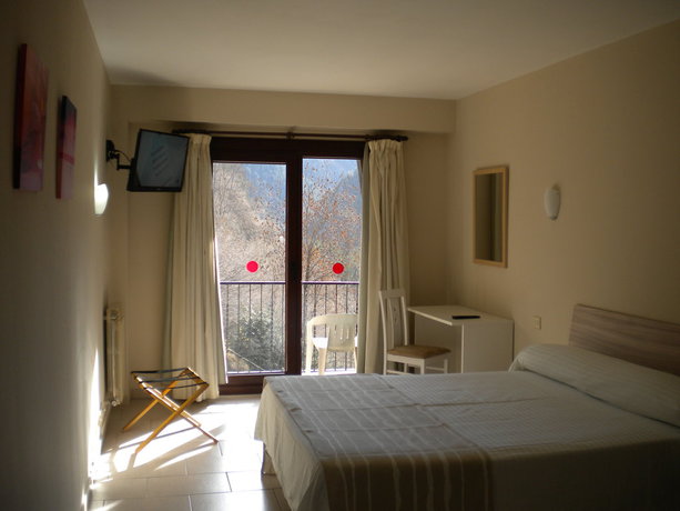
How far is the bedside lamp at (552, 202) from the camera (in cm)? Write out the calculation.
Opposite edges: (554, 184), (552, 220)
Physical size ≈ 23.2 cm
Apparent size = √((554 - 552)² + (220 - 184)²) = 36 px
Focal length ≈ 690 px
Depth = focal length · physical size / apparent size = 690 · 23.2 / 36 = 444.7 cm
